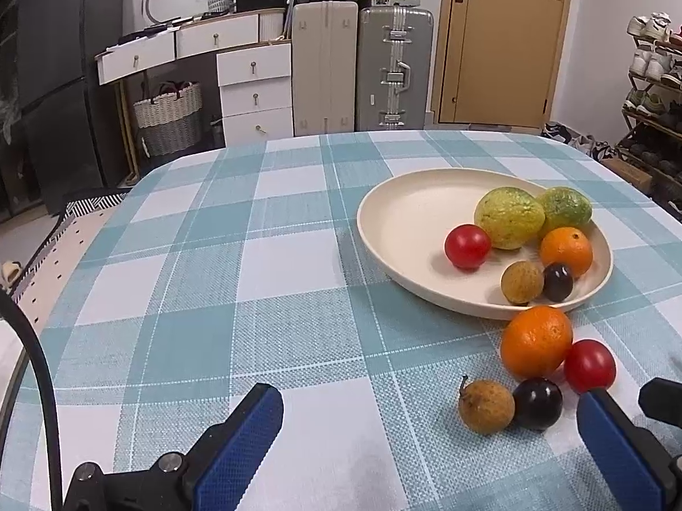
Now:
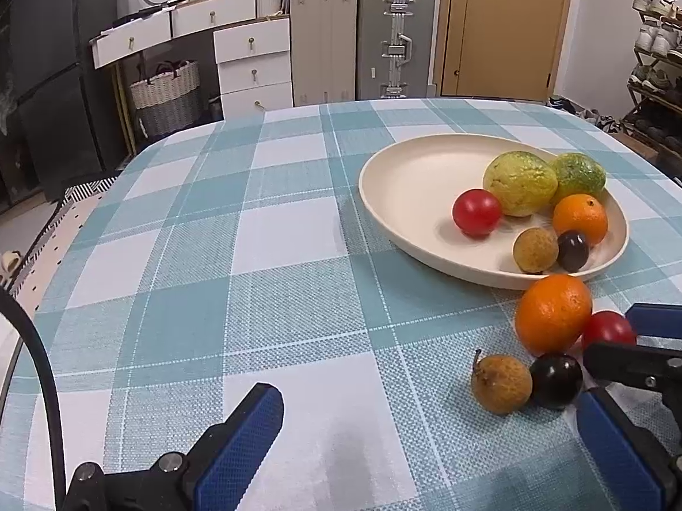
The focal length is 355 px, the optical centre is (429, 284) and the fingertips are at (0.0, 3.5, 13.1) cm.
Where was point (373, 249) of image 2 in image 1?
[370, 281]
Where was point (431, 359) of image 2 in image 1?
[423, 384]
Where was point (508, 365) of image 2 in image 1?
[492, 389]
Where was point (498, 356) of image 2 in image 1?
[483, 381]
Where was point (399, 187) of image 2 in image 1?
[395, 220]
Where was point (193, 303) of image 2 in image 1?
[200, 327]
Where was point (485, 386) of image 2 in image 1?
[471, 409]
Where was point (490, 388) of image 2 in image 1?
[475, 410]
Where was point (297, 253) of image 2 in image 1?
[298, 283]
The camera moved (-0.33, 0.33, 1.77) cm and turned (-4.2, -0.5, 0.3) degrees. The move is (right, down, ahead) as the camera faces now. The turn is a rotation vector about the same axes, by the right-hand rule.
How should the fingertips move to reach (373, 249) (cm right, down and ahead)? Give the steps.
In image 1: (370, 281)
Lens distortion: small
Corrected for the turn = (370, 281) rotated by (4.2, 0.5, -0.3) degrees = (373, 255)
Shift in y = 255 − 249 = 6 px, too small to triangulate
Depth by eye ≈ 26.0 cm
Right of the camera = (x − centre x) × depth ÷ focal length = (373 − 429) × 26.0 ÷ 355 = -4.1 cm
Down from the camera = (y − centre y) × depth ÷ focal length = (249 − 284) × 26.0 ÷ 355 = -2.6 cm
From the fingertips = (right, down, depth) − fingertips = (-4.1, -2.6, 26.0) − (0.0, 3.5, 13.1) = (-4.1, -6.1, 12.9) cm
Would closing now pinch that exact spot? no
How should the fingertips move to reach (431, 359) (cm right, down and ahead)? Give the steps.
In image 1: (423, 384)
Lens distortion: small
Corrected for the turn = (423, 384) rotated by (4.2, 0.5, -0.3) degrees = (427, 356)
Shift in x = 427 − 431 = -4 px, too small to triangulate
Depth by eye ≈ 19.6 cm
Right of the camera = (x − centre x) × depth ÷ focal length = (431 − 429) × 19.6 ÷ 355 = 0.1 cm
Down from the camera = (y − centre y) × depth ÷ focal length = (359 − 284) × 19.6 ÷ 355 = 4.1 cm
From the fingertips = (right, down, depth) − fingertips = (0.1, 4.1, 19.6) − (0.0, 3.5, 13.1) = (0.1, 0.6, 6.5) cm
Would closing now pinch that exact spot? no
